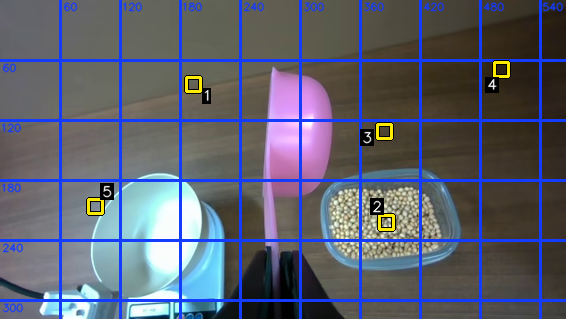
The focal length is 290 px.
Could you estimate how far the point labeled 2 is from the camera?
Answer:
37.8 centimetres or so.
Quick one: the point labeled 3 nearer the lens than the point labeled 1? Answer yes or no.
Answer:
Yes
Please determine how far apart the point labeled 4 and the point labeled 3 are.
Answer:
Roughly 23.1 centimetres.
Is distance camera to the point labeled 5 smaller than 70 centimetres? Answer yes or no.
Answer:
Yes
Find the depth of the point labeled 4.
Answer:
I'd say 48.8 centimetres.
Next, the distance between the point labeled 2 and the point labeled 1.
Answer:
~47.9 centimetres
